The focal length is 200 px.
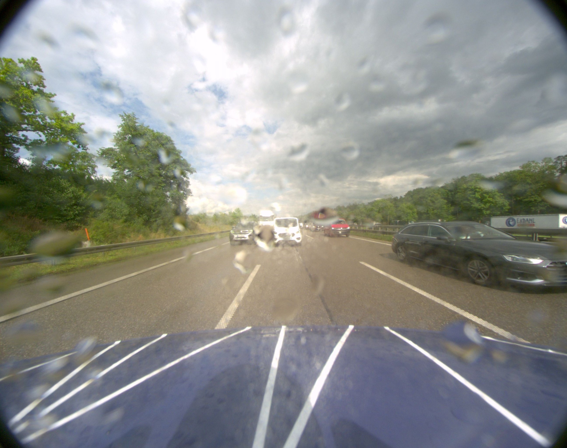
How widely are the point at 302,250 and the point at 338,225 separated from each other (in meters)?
9.63

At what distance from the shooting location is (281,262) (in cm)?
857

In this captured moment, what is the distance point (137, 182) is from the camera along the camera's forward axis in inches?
703

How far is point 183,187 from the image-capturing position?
23544 millimetres

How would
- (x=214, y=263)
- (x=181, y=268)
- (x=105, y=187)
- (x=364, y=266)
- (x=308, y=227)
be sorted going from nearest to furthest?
(x=364, y=266), (x=181, y=268), (x=214, y=263), (x=105, y=187), (x=308, y=227)

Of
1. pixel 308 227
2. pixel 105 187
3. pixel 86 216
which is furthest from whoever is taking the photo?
pixel 308 227

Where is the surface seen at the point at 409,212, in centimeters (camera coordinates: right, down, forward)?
(3925, -427, 6278)

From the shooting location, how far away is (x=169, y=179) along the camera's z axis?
21804 mm

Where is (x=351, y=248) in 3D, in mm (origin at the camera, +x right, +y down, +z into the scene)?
(4080, 1374, 12157)

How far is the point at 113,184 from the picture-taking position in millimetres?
21659

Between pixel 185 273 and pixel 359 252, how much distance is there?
8.20 m

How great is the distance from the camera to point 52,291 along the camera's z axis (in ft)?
17.6

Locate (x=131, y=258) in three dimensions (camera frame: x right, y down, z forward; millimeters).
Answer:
(-7991, 1696, 10396)

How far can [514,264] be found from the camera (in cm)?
406

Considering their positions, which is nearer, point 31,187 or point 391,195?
point 31,187

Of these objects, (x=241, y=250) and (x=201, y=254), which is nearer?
(x=201, y=254)

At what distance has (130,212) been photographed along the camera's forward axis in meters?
17.0

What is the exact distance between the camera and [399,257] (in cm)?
733

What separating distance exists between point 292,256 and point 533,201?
75.8 m

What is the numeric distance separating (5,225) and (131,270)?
772cm

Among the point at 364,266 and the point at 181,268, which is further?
the point at 181,268

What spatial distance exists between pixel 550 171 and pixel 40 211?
4032 inches

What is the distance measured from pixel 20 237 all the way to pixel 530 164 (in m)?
96.0
